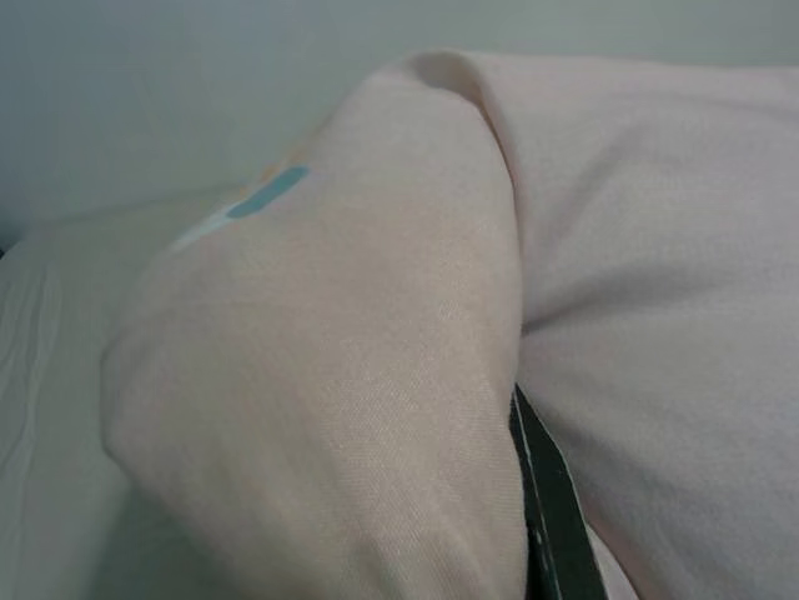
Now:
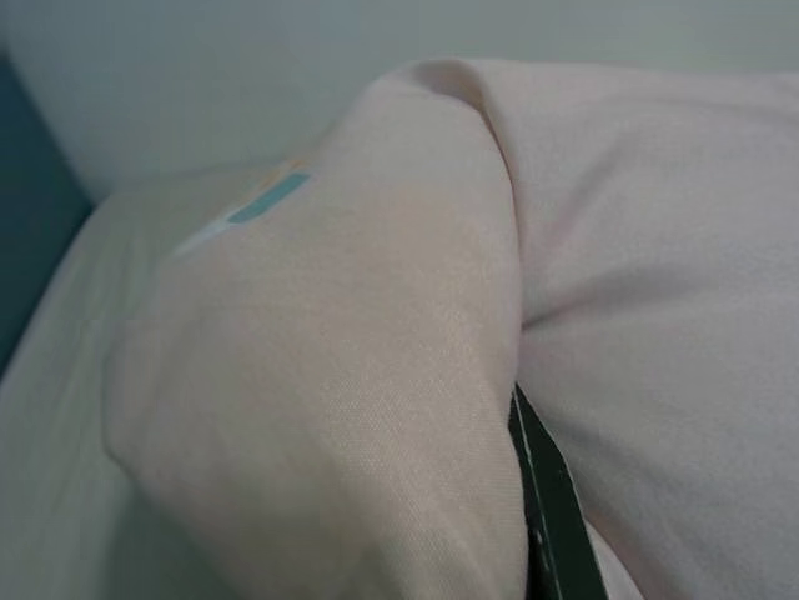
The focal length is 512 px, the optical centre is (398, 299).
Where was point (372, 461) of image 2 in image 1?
moved
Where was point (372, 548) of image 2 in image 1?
moved
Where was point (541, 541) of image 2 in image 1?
on the gripper
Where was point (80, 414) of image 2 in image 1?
out of view
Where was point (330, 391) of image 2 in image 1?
moved
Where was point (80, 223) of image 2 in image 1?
out of view
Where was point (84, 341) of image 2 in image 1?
out of view
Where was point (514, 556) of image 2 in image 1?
on the gripper
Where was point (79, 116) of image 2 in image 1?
out of view
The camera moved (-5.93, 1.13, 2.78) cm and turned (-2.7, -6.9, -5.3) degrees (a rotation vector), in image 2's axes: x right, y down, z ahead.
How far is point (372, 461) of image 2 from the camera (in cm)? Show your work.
Match in image 1: it moved, so can't triangulate
Depth ≈ 6.2 cm
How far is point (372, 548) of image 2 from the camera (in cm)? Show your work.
Match in image 1: it moved, so can't triangulate
Depth ≈ 6.0 cm
